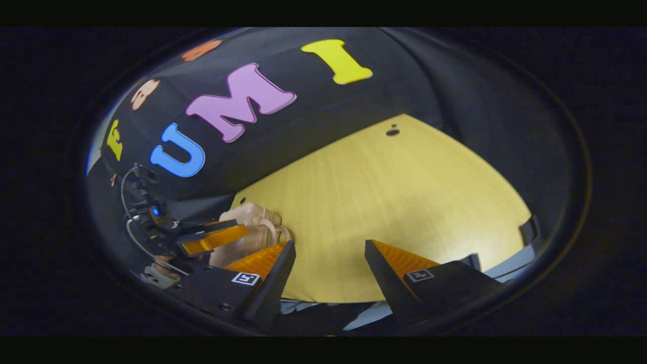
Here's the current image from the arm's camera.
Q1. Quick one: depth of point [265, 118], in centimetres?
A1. It's roughly 46.7 cm from the lens.

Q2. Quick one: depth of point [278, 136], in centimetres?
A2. It's roughly 56.1 cm from the lens.

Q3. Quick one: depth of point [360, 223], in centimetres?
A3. It's roughly 37.5 cm from the lens.

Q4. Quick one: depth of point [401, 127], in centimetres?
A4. It's roughly 51.3 cm from the lens.

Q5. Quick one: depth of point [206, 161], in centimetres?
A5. It's roughly 54.0 cm from the lens.

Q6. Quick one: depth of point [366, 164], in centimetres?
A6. It's roughly 49.1 cm from the lens.

